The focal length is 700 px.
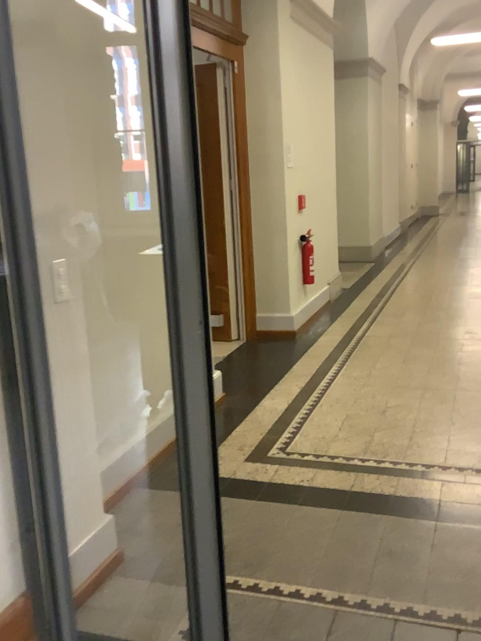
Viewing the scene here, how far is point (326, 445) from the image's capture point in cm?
387

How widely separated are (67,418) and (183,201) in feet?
1.92

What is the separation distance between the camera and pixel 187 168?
66.9 inches

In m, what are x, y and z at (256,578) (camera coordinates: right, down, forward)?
(0.06, 0.96, 2.64)

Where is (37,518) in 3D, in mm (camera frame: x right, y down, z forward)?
(-482, 469, 1690)

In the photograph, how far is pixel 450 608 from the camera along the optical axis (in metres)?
2.41

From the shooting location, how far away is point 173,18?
65.1 inches

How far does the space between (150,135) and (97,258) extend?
319 mm

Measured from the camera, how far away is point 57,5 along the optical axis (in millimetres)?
2201

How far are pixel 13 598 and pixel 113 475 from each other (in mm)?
569

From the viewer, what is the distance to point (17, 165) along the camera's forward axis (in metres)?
1.49

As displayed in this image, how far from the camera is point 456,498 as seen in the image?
125 inches

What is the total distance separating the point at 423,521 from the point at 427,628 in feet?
2.31

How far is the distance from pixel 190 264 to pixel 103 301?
251mm

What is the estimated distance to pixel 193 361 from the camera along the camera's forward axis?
1.84m

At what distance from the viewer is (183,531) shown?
6.29 feet

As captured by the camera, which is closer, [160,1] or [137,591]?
[160,1]

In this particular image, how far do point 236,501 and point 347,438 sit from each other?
92cm

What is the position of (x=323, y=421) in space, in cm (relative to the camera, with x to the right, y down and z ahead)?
(50, 60, 421)
